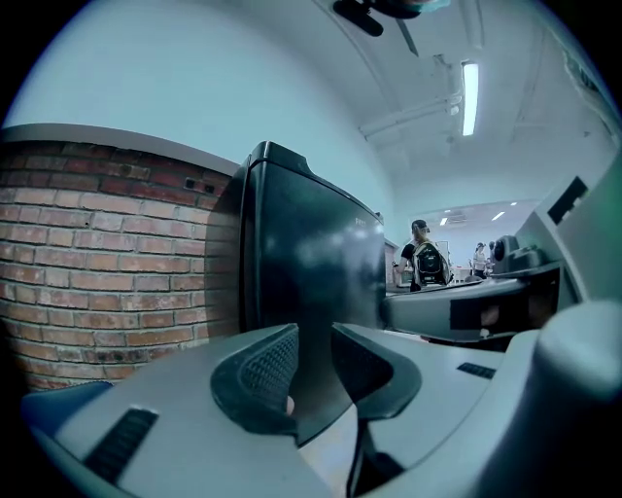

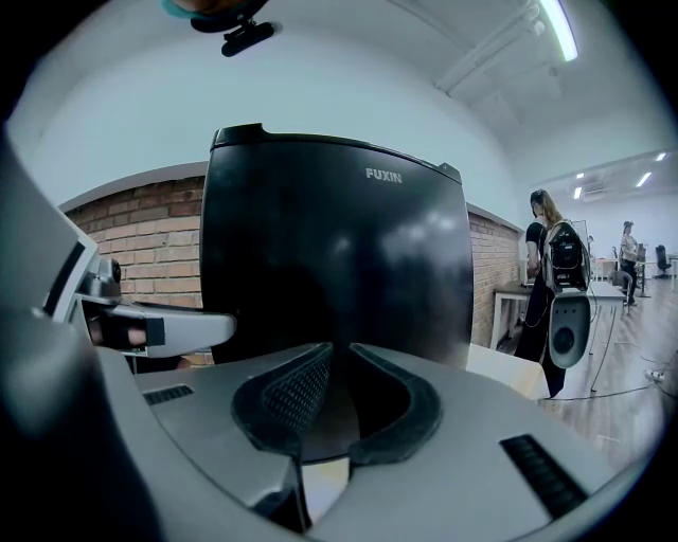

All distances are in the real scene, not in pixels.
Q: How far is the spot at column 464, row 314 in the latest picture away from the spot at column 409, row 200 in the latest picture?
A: The 3D distance between the spot at column 464, row 314 in the latest picture and the spot at column 409, row 200 in the latest picture comes to 22.1 centimetres.
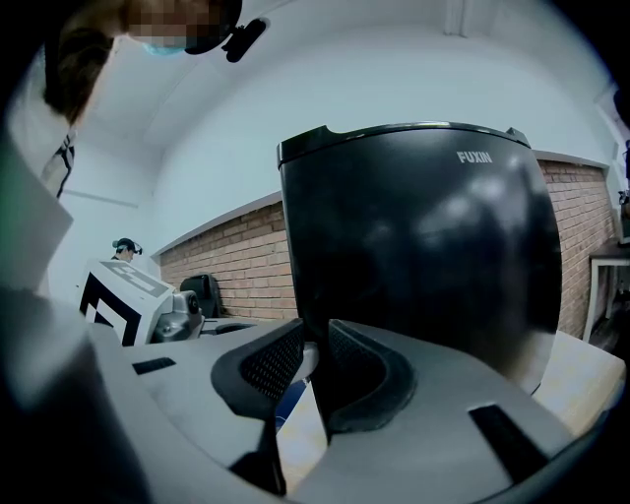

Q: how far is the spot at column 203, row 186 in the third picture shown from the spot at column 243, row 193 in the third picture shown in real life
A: The real-world distance between the spot at column 243, row 193 in the third picture shown and the spot at column 203, row 186 in the third picture shown is approximately 48.3 centimetres.
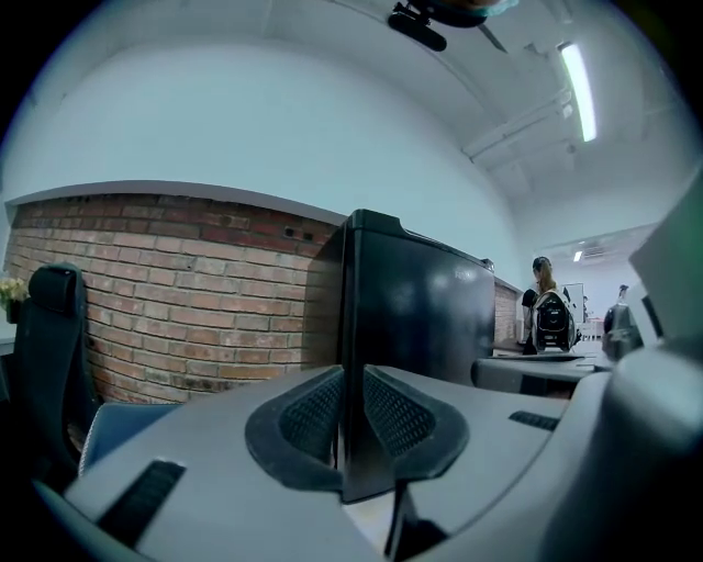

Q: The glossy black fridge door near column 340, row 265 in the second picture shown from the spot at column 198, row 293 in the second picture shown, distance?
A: Going straight from the glossy black fridge door near column 340, row 265 in the second picture shown to the spot at column 198, row 293 in the second picture shown covers 61.8 centimetres.
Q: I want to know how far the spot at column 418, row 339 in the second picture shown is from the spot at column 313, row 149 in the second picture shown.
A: The segment joining the spot at column 418, row 339 in the second picture shown and the spot at column 313, row 149 in the second picture shown has a length of 26.2 centimetres.
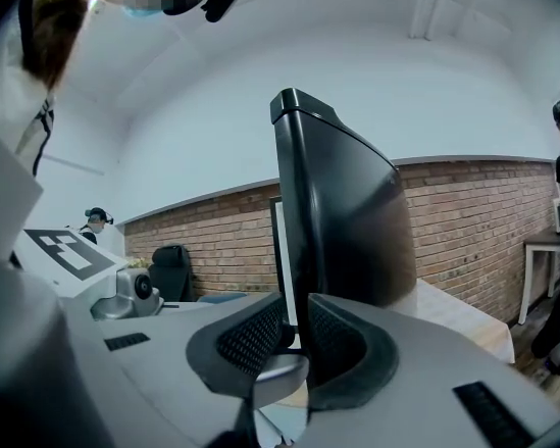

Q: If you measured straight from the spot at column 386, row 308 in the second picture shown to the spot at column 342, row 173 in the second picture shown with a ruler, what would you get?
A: The Euclidean distance from the spot at column 386, row 308 in the second picture shown to the spot at column 342, row 173 in the second picture shown measures 15.9 centimetres.
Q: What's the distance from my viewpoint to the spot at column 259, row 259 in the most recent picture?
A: The distance between the lens and the spot at column 259, row 259 in the most recent picture is 98.9 centimetres.
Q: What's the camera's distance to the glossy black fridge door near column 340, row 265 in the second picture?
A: The z-distance from the camera to the glossy black fridge door near column 340, row 265 in the second picture is 16.5 centimetres.
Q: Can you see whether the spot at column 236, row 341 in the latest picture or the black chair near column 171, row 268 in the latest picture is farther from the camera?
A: Ranking the spot at column 236, row 341 in the latest picture and the black chair near column 171, row 268 in the latest picture by depth, the farther comes out as the black chair near column 171, row 268 in the latest picture.
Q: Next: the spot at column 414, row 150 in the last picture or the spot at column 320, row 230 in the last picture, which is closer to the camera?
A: The nearer to the camera, of the spot at column 414, row 150 in the last picture and the spot at column 320, row 230 in the last picture, is the spot at column 320, row 230 in the last picture.
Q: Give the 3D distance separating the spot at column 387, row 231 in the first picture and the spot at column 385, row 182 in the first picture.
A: The distance separating the spot at column 387, row 231 in the first picture and the spot at column 385, row 182 in the first picture is roughly 91.8 centimetres.
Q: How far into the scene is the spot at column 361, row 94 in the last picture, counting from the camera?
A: The distance from the camera to the spot at column 361, row 94 in the last picture is 71.1 centimetres.
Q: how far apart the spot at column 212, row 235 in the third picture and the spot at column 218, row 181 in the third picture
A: The spot at column 212, row 235 in the third picture and the spot at column 218, row 181 in the third picture are 41.0 centimetres apart.
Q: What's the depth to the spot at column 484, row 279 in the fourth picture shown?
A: The spot at column 484, row 279 in the fourth picture shown sits 33.1 centimetres from the camera.
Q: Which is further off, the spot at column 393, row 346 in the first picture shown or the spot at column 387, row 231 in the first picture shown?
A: As for the spot at column 393, row 346 in the first picture shown and the spot at column 387, row 231 in the first picture shown, the farther away is the spot at column 387, row 231 in the first picture shown.
